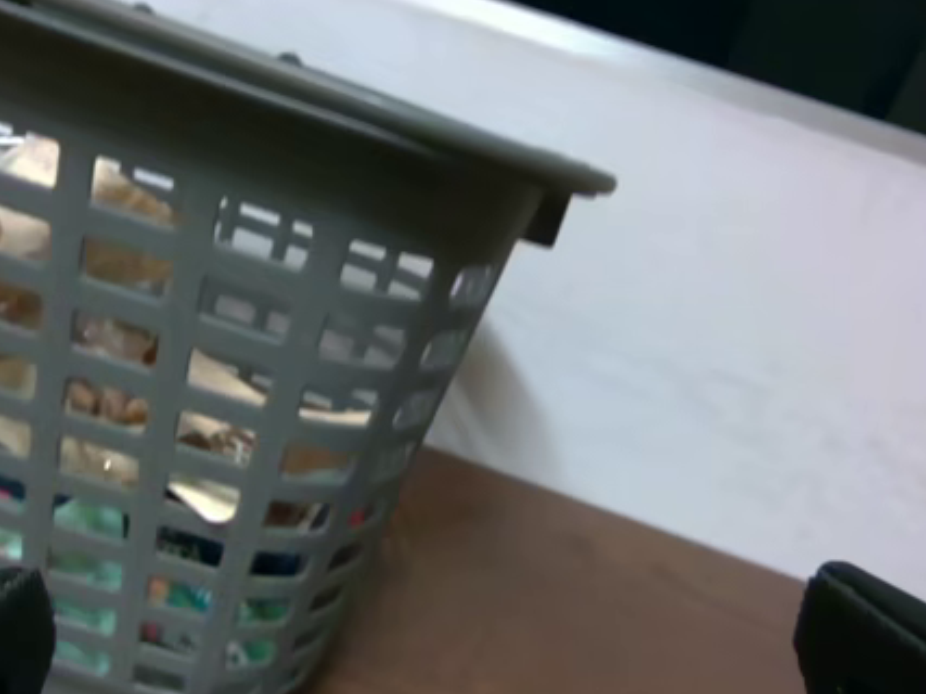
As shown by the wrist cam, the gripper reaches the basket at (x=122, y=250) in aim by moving up.
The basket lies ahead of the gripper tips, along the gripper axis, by 5.0 in.
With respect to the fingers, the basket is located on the left.
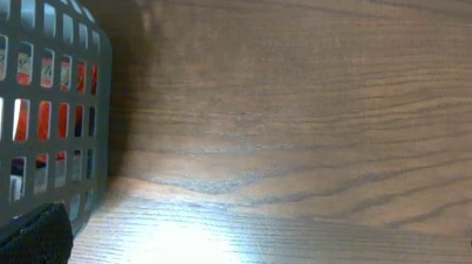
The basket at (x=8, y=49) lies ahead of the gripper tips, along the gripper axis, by 5.5 in.
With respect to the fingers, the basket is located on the left.
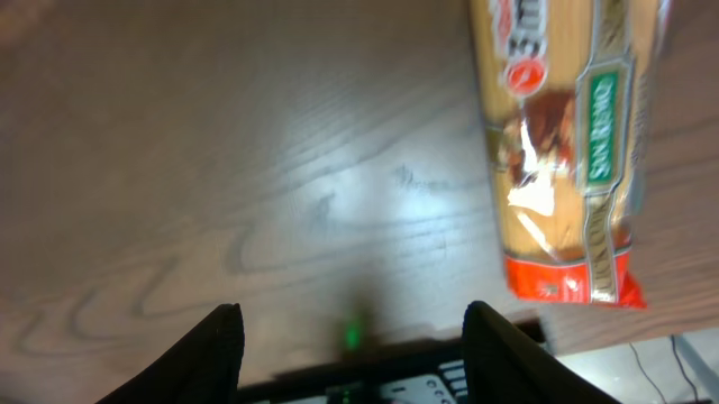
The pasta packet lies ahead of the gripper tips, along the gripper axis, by 4.4 in.
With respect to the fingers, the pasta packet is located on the right.
